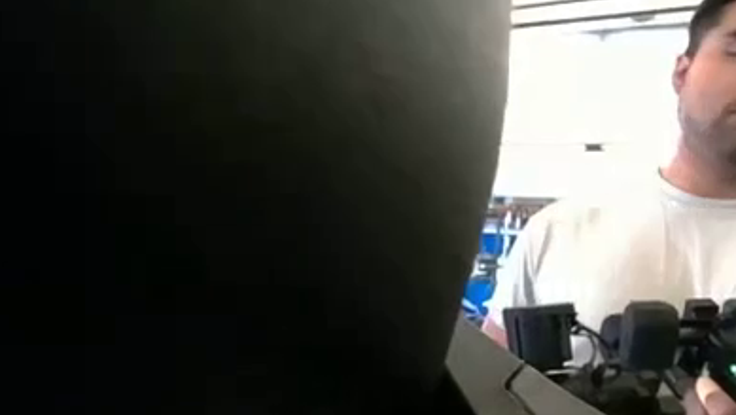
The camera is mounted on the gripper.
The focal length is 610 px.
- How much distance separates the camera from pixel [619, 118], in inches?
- 119.1 in
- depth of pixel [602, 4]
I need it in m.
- 2.718 m
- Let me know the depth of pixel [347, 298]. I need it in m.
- 0.068 m
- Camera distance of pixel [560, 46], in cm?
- 317.7 cm
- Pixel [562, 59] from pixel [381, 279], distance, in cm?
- 334.0 cm
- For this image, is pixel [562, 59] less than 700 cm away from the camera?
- yes
